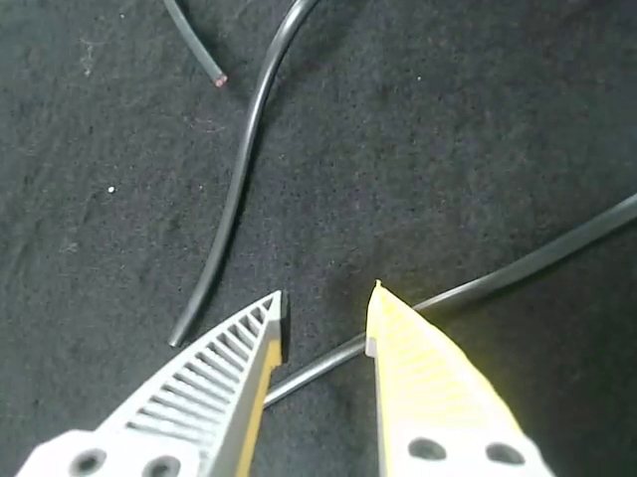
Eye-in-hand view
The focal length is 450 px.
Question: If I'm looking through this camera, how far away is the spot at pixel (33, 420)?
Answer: 17.1 centimetres or so.

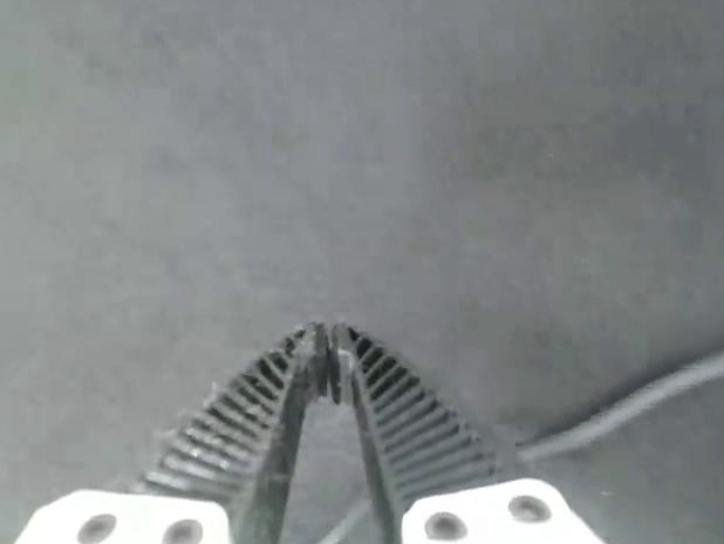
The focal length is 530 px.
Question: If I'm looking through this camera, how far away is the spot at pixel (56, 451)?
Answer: 20.6 centimetres or so.

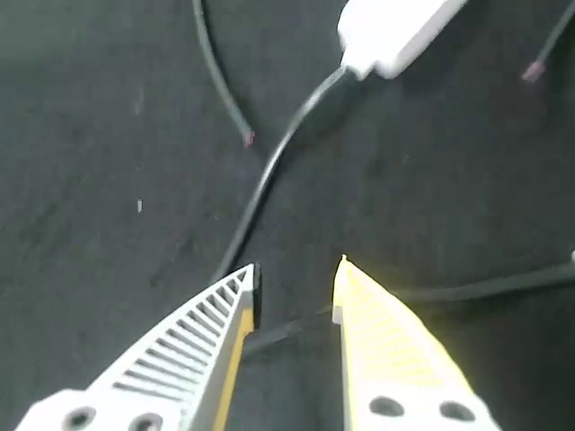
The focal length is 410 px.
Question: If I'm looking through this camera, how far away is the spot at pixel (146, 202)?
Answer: 17.8 centimetres or so.

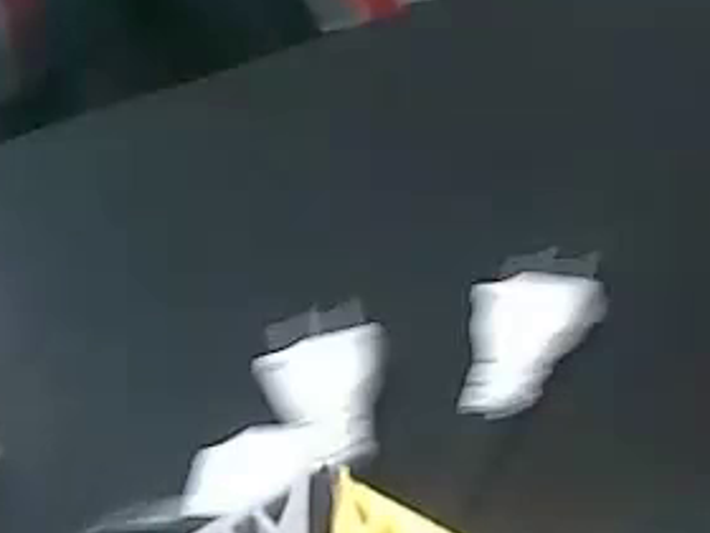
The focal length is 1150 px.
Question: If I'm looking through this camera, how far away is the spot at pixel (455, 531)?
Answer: 27.2 centimetres or so.

